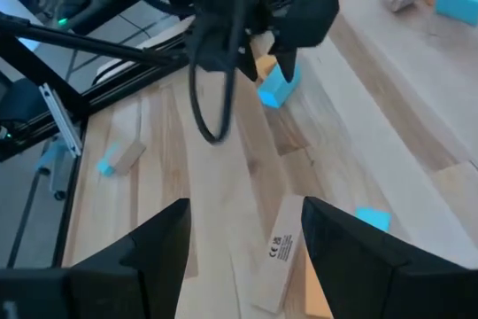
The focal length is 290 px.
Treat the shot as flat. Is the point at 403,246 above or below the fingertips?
below
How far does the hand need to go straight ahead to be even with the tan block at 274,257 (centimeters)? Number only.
14.6
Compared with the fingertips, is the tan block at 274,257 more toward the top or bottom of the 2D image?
bottom
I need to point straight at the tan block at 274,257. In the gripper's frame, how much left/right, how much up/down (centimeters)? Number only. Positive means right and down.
(+4.5, +13.9)
